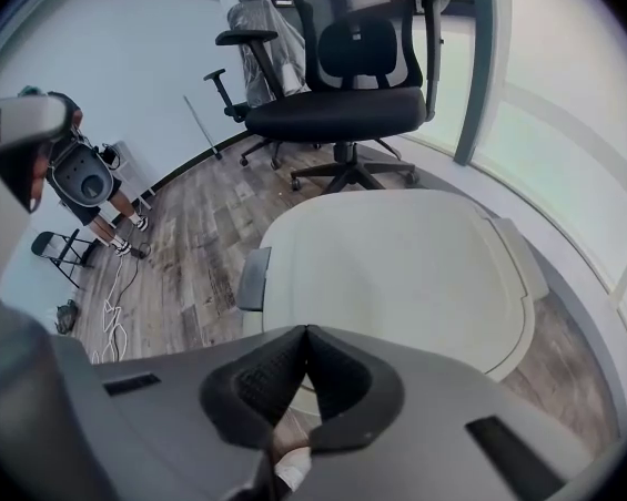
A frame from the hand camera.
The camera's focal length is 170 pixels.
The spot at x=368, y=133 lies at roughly 30.6 centimetres from the camera.
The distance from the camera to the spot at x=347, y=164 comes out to 67.1 centimetres.
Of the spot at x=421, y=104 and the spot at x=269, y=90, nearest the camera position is the spot at x=421, y=104.
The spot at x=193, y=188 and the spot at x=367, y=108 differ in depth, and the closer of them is the spot at x=367, y=108.
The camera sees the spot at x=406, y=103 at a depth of 26.1 centimetres.
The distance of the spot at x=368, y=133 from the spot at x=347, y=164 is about 38.6 centimetres.
